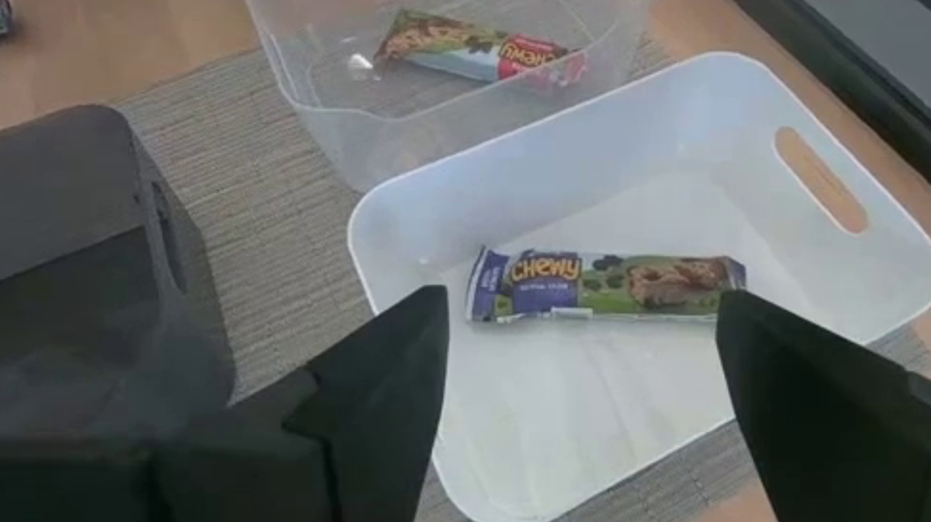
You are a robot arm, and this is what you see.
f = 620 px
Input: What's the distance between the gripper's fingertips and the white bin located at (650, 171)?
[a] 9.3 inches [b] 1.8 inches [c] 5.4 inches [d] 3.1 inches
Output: a
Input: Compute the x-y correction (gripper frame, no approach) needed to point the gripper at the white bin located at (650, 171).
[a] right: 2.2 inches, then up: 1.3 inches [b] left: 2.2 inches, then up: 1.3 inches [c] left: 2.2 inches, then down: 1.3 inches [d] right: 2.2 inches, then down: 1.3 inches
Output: d
